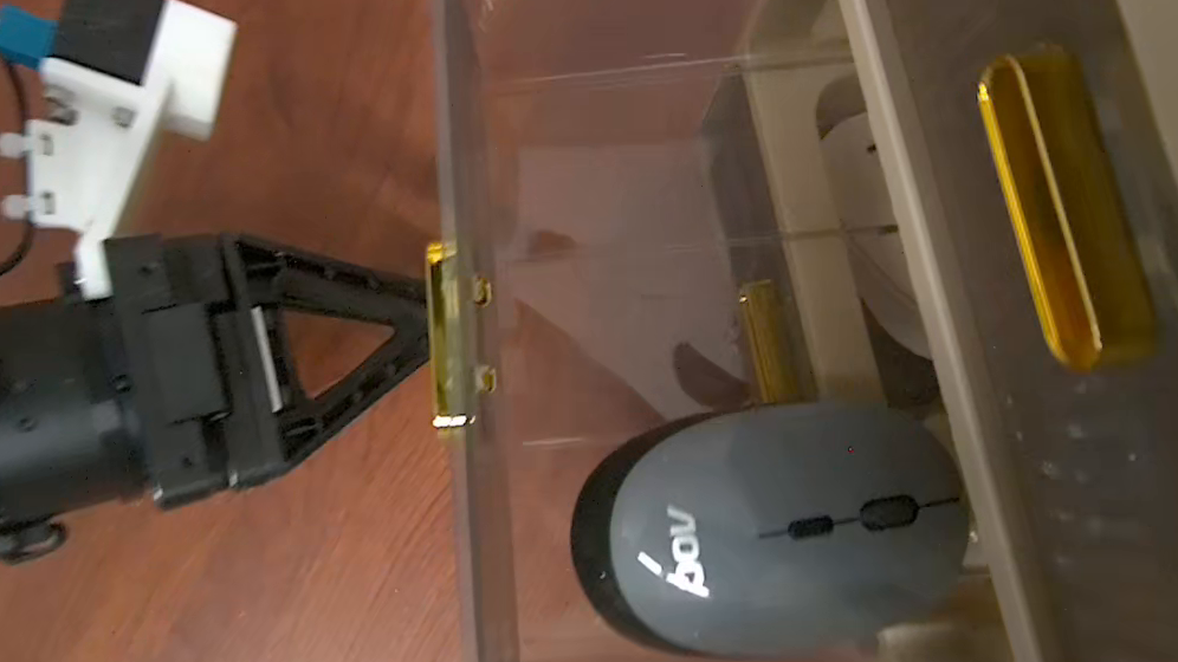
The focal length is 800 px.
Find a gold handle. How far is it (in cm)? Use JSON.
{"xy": [1081, 265], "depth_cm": 12.9}
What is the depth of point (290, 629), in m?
0.32
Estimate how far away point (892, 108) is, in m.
0.18
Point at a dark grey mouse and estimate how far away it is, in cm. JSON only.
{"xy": [774, 531], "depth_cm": 20.4}
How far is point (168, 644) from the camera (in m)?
0.31
